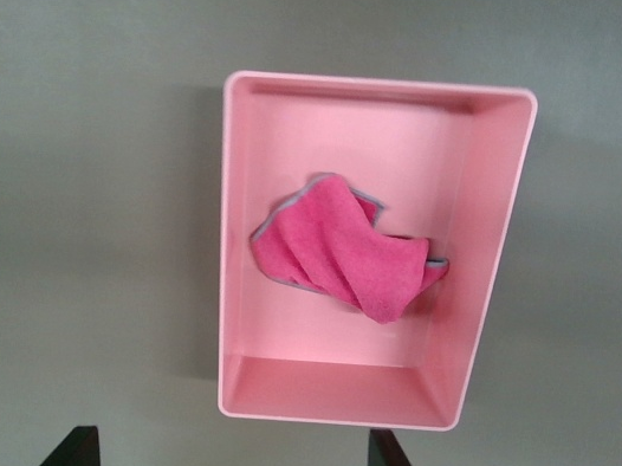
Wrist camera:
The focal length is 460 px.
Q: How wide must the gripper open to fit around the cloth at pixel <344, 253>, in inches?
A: 4.3
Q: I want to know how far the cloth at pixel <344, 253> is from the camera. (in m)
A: 0.460
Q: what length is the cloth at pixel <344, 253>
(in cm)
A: 16.5
